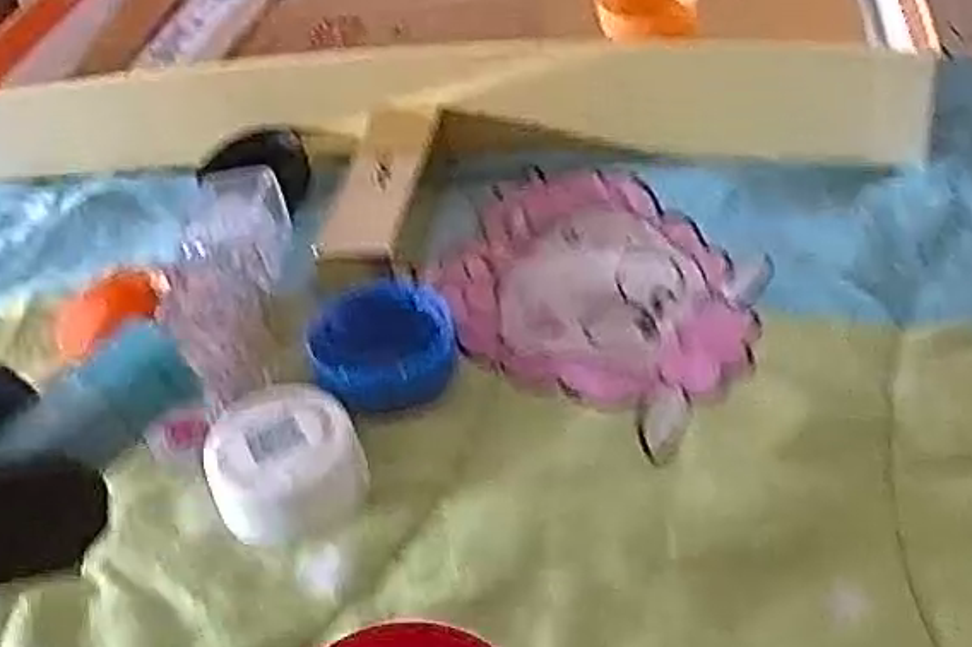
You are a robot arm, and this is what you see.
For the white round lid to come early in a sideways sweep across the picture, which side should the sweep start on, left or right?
left
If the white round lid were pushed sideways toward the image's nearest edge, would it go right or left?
left
